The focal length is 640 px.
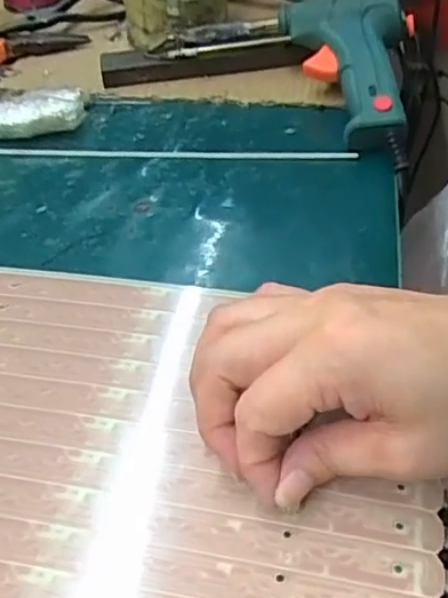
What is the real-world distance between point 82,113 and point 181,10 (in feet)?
0.414

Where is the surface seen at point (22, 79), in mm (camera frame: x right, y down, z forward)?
(-167, -182, 544)

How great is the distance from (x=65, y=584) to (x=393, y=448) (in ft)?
0.427

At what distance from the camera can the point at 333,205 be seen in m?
0.403

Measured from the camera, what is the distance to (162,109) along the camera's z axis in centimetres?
49.9

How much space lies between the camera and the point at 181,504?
0.847 ft

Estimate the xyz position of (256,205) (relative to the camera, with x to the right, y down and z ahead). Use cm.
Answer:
(2.1, -6.0, 41.1)

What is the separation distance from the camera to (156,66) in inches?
20.49

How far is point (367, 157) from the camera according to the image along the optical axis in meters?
0.435

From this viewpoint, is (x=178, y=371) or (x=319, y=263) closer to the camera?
(x=178, y=371)

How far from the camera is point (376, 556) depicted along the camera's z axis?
9.46 inches

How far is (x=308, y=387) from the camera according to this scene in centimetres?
21.4

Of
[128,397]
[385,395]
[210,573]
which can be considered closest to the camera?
[385,395]

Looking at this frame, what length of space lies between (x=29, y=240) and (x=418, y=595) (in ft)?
0.946

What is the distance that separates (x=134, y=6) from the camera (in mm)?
537

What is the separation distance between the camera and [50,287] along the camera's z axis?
357 millimetres

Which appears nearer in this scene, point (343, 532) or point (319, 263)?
point (343, 532)

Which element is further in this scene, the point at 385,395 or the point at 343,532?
the point at 343,532

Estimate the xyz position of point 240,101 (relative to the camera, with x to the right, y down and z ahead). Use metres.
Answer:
(0.013, -0.152, 0.499)

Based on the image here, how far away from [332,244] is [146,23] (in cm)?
28.0

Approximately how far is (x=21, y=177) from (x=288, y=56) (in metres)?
0.228

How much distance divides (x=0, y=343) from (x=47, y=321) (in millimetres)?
25

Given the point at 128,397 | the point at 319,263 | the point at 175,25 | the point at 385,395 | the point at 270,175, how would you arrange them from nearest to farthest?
1. the point at 385,395
2. the point at 128,397
3. the point at 319,263
4. the point at 270,175
5. the point at 175,25
